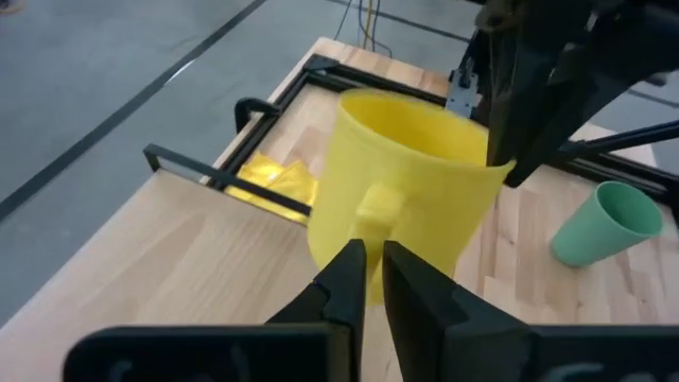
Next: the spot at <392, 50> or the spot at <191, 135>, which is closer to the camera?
spot at <191, 135>
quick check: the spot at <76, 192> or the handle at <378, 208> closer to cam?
handle at <378, 208>
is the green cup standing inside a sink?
no, it's on a wooden surface.
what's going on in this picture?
black gripper fingers are at a yellow mug above a light wooden table, with another black gripper at the mug's rim, a green cup to the right and something shiny and yellow behind.
